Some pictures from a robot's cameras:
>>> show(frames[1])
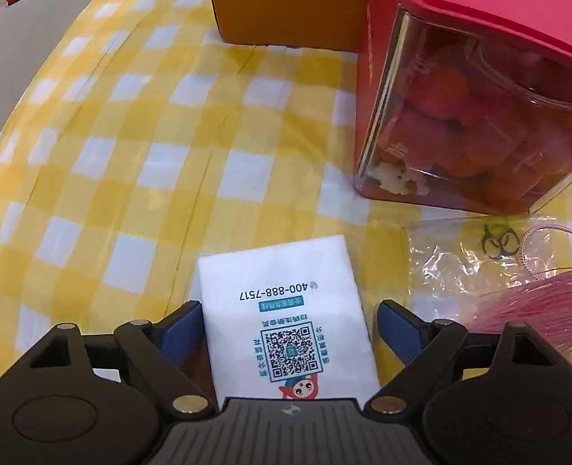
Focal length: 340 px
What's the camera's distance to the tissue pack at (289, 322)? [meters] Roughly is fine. 0.14 m
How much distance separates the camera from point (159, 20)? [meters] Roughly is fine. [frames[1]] 0.25 m
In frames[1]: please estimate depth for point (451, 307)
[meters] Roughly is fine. 0.16 m
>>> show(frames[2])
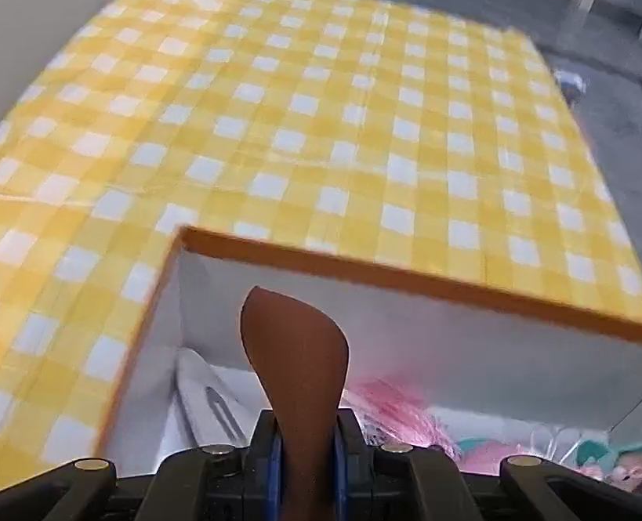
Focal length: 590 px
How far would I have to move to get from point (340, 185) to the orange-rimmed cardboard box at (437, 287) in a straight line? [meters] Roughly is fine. 0.23 m
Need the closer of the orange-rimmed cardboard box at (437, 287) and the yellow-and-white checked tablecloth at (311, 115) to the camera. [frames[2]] the orange-rimmed cardboard box
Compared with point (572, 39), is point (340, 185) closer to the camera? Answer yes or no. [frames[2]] yes
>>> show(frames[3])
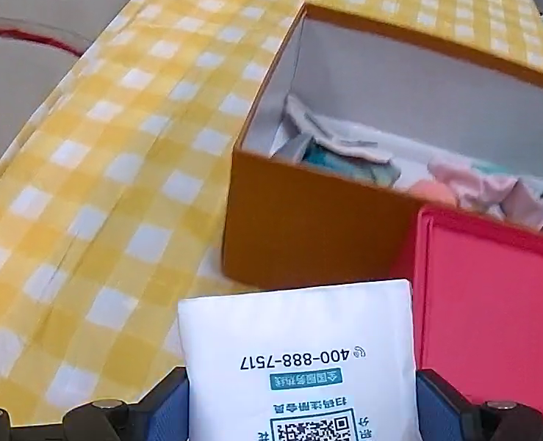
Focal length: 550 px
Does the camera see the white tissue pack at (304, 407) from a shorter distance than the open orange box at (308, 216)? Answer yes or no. yes
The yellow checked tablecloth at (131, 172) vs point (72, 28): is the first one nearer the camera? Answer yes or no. yes
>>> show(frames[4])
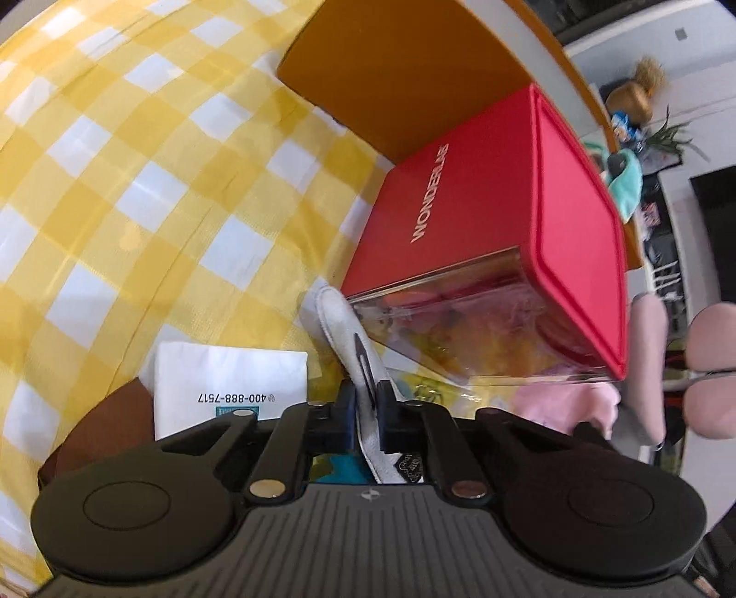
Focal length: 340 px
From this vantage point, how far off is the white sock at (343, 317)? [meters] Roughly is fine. 0.16 m
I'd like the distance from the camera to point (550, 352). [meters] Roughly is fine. 0.14 m
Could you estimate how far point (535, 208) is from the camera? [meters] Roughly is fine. 0.10 m
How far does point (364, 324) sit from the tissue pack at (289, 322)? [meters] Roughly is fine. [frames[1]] 0.03 m
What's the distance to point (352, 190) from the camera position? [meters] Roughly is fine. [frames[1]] 0.18 m
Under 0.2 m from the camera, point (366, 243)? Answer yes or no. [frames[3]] no
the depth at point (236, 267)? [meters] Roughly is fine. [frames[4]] 0.16 m
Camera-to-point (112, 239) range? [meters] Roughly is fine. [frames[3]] 0.39 m
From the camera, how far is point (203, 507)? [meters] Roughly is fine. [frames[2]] 0.08 m
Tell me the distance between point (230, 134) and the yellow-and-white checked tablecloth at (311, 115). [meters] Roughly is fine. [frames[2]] 0.09 m
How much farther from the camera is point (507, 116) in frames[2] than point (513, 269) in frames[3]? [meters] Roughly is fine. 0.36 m
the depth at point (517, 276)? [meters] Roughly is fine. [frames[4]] 0.10 m
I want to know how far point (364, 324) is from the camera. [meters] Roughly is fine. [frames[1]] 0.14 m
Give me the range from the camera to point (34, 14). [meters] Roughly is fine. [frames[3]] 0.62 m
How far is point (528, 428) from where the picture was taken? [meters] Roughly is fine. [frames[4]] 0.08 m
